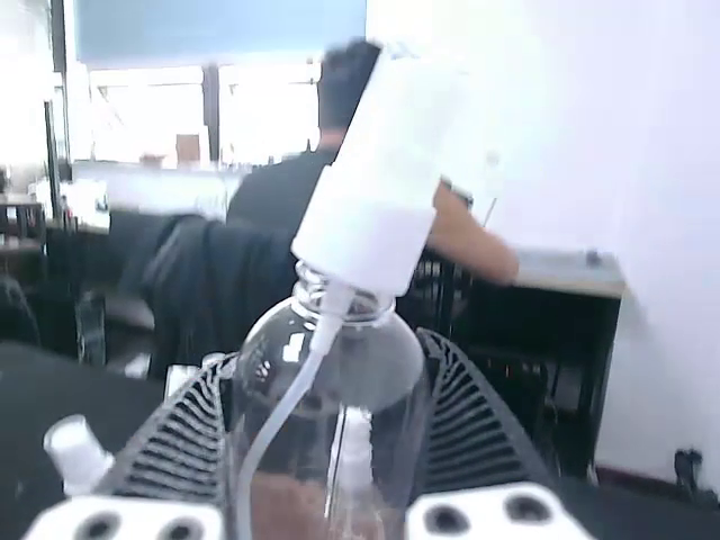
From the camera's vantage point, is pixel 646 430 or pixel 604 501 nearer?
pixel 604 501

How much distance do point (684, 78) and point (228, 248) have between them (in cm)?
137.3

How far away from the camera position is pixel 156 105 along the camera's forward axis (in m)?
2.61

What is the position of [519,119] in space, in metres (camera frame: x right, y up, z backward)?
(0.575, 0.504, -1.775)

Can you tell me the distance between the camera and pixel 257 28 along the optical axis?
228.5 cm

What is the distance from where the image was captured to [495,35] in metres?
1.78

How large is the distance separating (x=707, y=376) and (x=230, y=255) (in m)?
1.34

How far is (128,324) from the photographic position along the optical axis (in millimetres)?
2374

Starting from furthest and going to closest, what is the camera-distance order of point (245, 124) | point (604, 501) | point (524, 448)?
1. point (245, 124)
2. point (604, 501)
3. point (524, 448)

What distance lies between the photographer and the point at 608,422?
158.8 centimetres

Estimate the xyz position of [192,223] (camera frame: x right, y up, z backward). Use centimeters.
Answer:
(-22.8, 5.9, -72.5)

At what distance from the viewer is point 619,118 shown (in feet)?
5.26

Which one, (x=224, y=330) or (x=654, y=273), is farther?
(x=654, y=273)

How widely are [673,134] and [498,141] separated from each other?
1.793 feet

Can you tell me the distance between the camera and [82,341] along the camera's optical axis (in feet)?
6.68

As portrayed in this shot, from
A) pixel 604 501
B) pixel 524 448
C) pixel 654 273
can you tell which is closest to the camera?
pixel 524 448

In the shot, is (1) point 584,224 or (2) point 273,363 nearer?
(2) point 273,363

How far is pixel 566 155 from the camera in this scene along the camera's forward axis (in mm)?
1699

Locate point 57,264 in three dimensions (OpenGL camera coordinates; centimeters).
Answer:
(-125.3, 0.0, -217.4)

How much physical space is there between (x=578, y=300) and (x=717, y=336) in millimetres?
356

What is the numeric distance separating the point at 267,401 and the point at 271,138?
2417 mm

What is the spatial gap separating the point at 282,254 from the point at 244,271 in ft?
0.19

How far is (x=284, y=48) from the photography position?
2.25 meters
